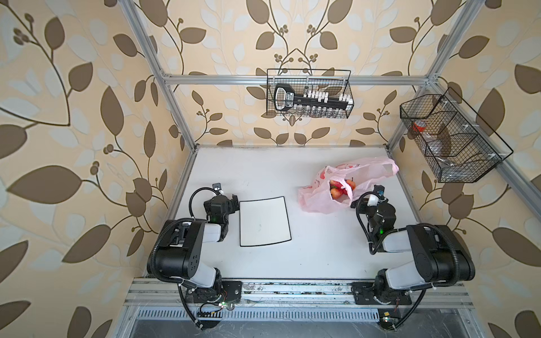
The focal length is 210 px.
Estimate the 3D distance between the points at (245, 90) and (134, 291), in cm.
94.8
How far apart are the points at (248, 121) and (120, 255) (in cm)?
79.4
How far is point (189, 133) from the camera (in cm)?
119.9
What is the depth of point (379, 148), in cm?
123.0
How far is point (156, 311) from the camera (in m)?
0.72
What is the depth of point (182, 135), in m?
1.17
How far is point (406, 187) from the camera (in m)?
1.11
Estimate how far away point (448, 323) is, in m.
0.70
